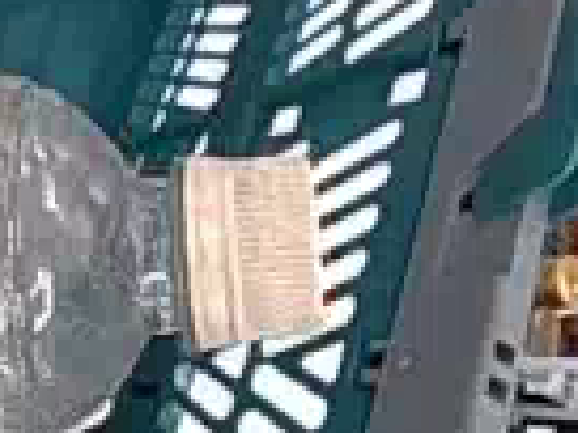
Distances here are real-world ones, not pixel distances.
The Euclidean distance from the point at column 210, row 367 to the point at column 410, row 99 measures 9.9 cm.
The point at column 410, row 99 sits 27.6 cm from the camera.
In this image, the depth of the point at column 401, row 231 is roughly 24.0 cm.
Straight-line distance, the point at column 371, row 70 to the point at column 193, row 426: 12.2 cm.
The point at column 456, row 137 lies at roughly 23.8 cm from the camera.
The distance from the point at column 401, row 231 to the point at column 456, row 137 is 2.7 cm.
